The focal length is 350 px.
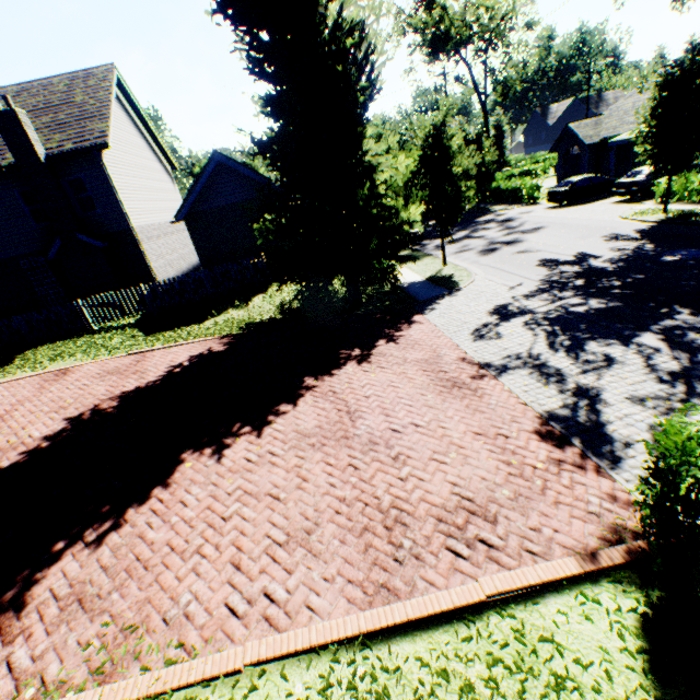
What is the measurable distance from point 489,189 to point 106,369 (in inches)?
1458

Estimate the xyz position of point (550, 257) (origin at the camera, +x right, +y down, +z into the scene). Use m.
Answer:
(8.43, -3.88, 14.70)

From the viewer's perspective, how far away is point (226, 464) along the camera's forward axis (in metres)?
6.09

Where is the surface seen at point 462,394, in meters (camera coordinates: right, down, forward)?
(2.35, 0.93, 7.34)

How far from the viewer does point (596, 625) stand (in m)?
3.42

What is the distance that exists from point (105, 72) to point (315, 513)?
24.1 metres

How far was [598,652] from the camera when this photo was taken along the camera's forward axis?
325cm

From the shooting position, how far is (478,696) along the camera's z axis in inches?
121

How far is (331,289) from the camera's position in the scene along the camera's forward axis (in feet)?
52.2

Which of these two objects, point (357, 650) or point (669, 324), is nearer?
point (357, 650)

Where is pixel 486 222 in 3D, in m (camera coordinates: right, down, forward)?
(9.99, -9.35, 25.67)

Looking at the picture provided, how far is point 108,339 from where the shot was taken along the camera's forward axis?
13508 millimetres

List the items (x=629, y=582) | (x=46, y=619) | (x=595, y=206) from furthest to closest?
(x=595, y=206)
(x=46, y=619)
(x=629, y=582)

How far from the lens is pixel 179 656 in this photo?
3482mm

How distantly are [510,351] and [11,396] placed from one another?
547 inches

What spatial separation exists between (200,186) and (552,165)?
4755 cm

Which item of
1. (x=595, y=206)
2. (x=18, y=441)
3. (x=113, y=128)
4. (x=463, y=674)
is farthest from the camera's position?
(x=595, y=206)

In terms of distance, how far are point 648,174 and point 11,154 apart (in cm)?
3289

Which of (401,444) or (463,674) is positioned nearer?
(463,674)

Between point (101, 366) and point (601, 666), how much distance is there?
13.2m

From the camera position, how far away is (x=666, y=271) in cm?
1083

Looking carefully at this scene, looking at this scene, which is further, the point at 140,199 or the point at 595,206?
the point at 595,206

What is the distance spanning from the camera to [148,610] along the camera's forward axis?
394 centimetres
